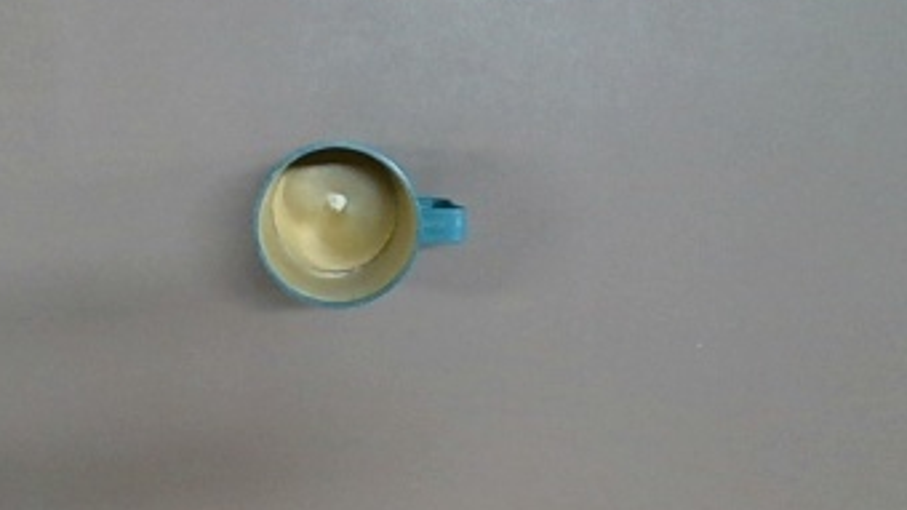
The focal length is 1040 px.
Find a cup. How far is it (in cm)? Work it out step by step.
Position in the image: (342, 225)
Edges: (267, 273), (407, 176)
Apparent span = √((407 - 267)² + (273 - 176)²) = 170 px
Real span ≈ 9.4 cm
Distance from the camera = focal length · real span / apparent span = 1040 · 9.4 / 170 = 57.5 cm
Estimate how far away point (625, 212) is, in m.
0.60
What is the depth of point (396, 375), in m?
0.62
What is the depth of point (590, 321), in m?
0.61
